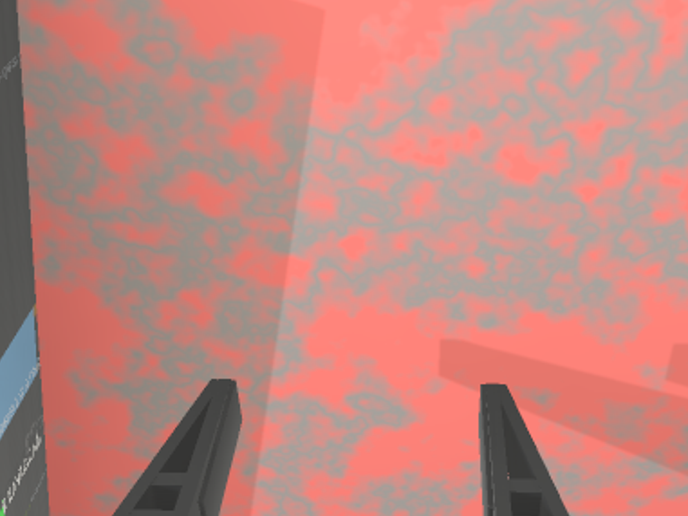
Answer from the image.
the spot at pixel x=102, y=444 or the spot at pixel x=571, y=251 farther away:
The spot at pixel x=102, y=444
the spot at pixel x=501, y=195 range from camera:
0.128 m
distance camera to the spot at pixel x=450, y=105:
0.119 m
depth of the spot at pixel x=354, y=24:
0.113 m
